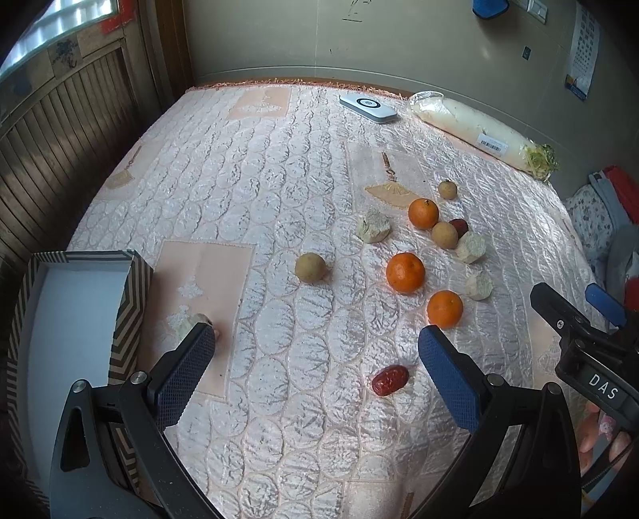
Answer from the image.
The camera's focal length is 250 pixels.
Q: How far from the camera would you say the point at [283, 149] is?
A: Around 29.5cm.
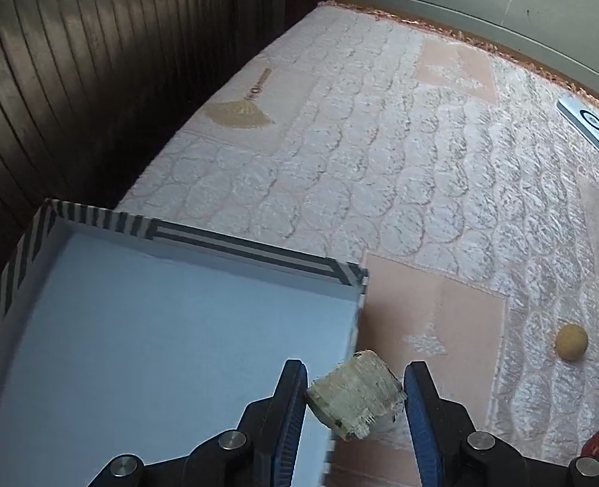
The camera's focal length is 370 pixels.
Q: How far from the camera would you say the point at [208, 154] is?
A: Around 28.2cm.
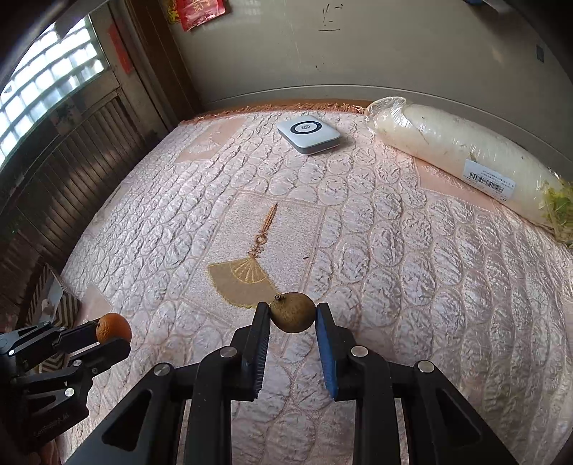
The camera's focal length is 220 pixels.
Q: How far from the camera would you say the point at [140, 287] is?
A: Around 19.6cm.
